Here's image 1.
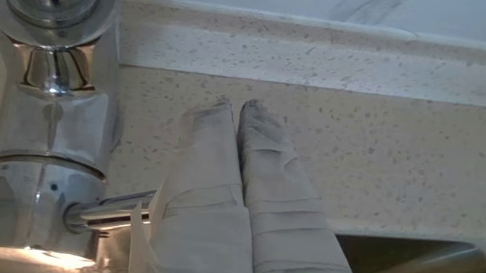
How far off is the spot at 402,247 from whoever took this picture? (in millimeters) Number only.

307

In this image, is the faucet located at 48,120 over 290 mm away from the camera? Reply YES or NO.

NO

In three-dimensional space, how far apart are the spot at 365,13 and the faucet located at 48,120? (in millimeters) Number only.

182

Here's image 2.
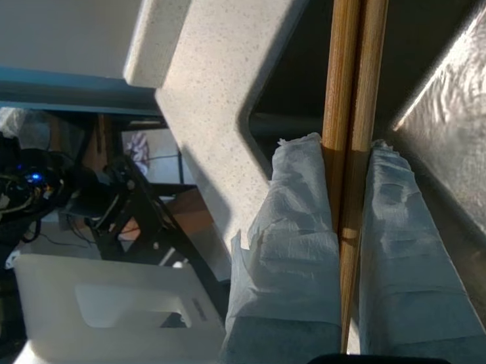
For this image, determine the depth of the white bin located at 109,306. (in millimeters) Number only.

470

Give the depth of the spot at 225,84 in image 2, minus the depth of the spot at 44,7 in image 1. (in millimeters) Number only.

271

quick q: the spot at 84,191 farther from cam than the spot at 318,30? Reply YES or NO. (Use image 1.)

NO

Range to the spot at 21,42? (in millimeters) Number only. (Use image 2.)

452

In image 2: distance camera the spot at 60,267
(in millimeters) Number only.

466

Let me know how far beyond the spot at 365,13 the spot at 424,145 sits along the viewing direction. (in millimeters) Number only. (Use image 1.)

46

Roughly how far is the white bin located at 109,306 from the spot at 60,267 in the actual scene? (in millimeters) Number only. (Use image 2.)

65

